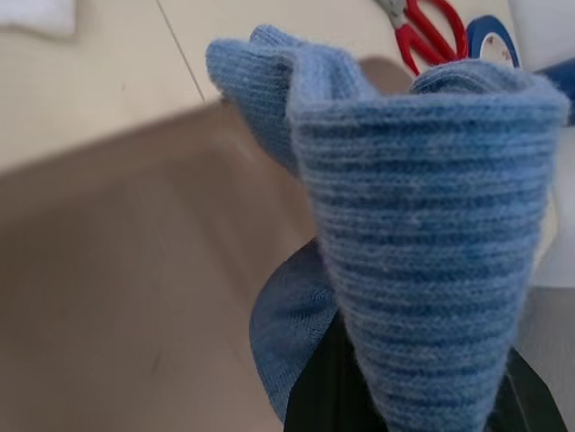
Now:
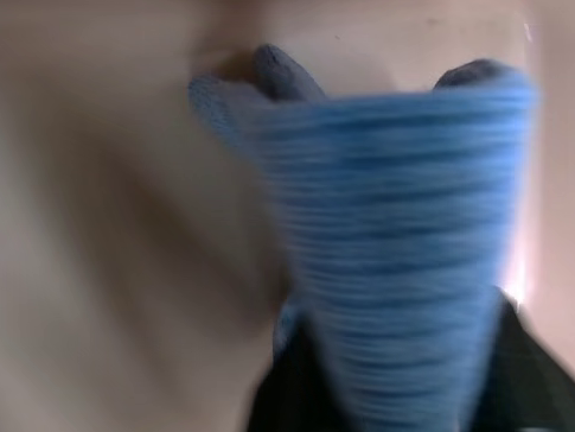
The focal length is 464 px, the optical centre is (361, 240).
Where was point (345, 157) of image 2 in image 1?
moved
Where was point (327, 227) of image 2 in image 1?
moved
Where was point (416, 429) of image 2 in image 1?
moved
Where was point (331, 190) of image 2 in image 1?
moved
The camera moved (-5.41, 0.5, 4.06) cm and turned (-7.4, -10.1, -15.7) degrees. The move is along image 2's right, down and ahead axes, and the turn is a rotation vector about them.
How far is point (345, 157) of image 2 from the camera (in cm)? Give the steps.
In image 1: it moved, so can't triangulate
Depth by eye: about 5.3 cm
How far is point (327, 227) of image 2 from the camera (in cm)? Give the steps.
In image 1: it moved, so can't triangulate
Depth by eye: about 5.5 cm
